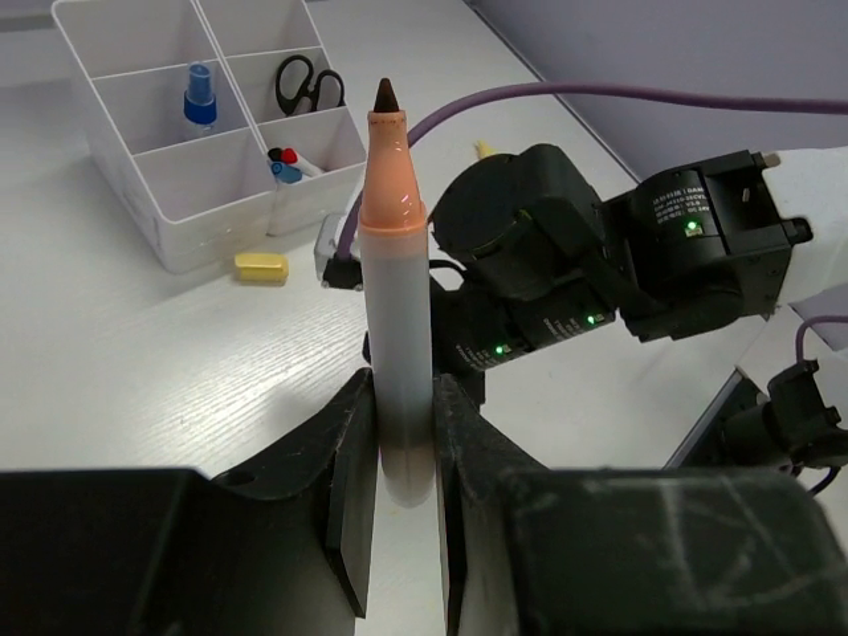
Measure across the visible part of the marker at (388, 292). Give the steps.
Real size ≈ 1.3 cm
Opposite edges: (364, 293), (428, 291)
Apparent size = √((428 − 364)² + (293 − 291)²) = 64 px
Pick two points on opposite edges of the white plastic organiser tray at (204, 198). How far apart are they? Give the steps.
Real size ≈ 20.5 cm
Opposite edges: (92, 149), (325, 55)
Apparent size = √((325 − 92)² + (149 − 55)²) = 251 px
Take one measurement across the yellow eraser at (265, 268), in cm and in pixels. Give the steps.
Real size ≈ 4.0 cm
Opposite edges: (237, 268), (288, 268)
Apparent size = 288 − 237 = 51 px
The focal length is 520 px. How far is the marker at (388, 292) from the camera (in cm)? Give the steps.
Distance = focal length × real size ÷ apparent size = 520 × 1.3 ÷ 64 = 10.6 cm
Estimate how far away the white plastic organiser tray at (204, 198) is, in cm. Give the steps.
Distance = focal length × real size ÷ apparent size = 520 × 20.5 ÷ 251 = 42.5 cm
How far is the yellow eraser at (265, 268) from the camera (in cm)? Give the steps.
Distance = focal length × real size ÷ apparent size = 520 × 4.0 ÷ 51 = 40.8 cm
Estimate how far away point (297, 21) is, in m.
0.457
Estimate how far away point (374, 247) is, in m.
0.099
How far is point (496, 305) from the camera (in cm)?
30.8
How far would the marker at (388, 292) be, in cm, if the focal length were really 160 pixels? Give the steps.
Distance = focal length × real size ÷ apparent size = 160 × 1.3 ÷ 64 = 3.2 cm
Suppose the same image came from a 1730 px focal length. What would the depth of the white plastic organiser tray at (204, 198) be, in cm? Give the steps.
Distance = focal length × real size ÷ apparent size = 1730 × 20.5 ÷ 251 = 141.3 cm
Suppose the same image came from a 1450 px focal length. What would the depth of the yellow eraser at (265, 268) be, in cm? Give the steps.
Distance = focal length × real size ÷ apparent size = 1450 × 4.0 ÷ 51 = 113.7 cm
